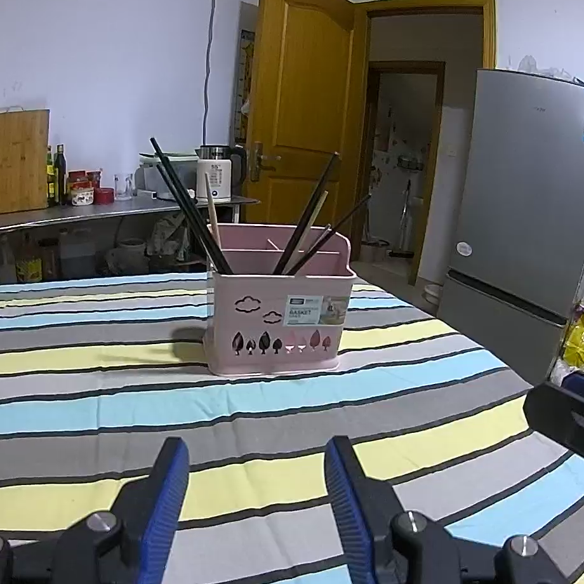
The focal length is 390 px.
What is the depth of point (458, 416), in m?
0.358
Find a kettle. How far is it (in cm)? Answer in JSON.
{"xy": [215, 165], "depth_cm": 143.6}
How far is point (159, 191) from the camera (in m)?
1.611
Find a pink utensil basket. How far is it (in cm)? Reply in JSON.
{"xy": [268, 324], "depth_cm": 39.4}
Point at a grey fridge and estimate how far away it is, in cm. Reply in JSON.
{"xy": [529, 226], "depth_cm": 98.9}
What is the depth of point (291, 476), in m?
0.286
